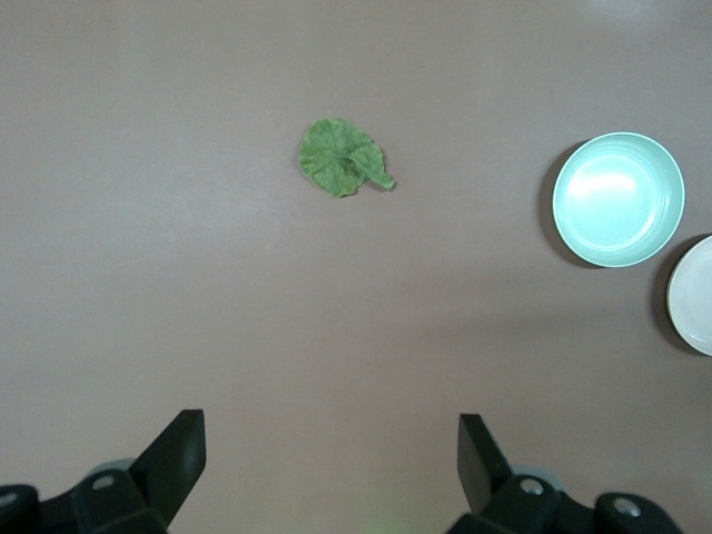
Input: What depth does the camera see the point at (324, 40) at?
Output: Around 0.631 m.
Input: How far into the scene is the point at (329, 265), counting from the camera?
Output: Looks like 0.664 m.
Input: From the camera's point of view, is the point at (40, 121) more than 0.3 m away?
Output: yes
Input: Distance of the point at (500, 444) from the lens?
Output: 0.696 m.
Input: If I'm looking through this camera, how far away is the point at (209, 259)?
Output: Somewhere near 0.660 m.
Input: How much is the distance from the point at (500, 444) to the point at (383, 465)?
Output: I get 0.193 m.
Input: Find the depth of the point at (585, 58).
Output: Approximately 0.641 m.
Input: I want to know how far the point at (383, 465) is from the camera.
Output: It's roughly 0.697 m from the lens.
